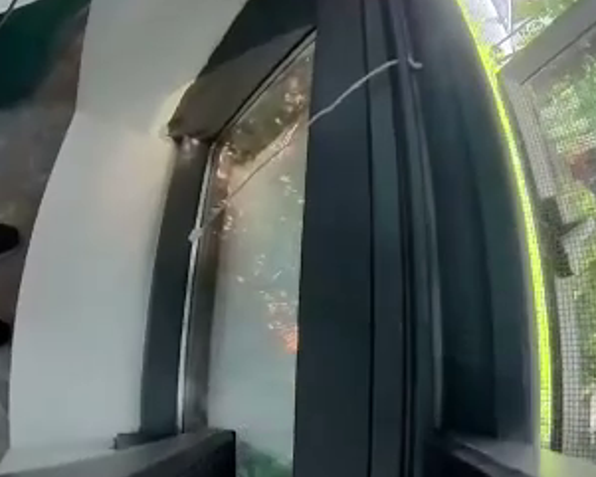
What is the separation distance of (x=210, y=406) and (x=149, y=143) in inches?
25.85

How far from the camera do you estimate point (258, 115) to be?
0.678 metres

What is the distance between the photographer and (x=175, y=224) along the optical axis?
710 mm

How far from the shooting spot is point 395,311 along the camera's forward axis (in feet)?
0.323

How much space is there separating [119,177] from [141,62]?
0.901 ft

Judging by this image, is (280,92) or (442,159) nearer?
(442,159)

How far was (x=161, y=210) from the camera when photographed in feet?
2.361

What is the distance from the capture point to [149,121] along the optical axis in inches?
28.58

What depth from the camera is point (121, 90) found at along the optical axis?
2.018 feet

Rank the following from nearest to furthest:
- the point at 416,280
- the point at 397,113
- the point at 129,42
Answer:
the point at 416,280, the point at 397,113, the point at 129,42

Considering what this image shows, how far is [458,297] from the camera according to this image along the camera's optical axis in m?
0.093

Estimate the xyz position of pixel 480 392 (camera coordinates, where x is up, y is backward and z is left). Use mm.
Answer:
(-49, -79, -59)

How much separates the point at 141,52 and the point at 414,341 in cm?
68.5

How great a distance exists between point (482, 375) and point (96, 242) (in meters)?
0.755

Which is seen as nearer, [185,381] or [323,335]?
[323,335]

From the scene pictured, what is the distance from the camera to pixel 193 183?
2.502ft

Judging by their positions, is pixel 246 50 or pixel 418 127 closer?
pixel 418 127

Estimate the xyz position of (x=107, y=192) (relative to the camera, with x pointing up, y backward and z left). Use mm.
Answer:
(118, -672, 450)

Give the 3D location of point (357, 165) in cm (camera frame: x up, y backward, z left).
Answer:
(3.3, -13.2, -2.6)

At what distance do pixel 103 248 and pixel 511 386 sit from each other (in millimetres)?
756

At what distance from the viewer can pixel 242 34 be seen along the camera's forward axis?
0.505 metres

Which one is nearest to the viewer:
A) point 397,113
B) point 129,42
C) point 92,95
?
point 397,113
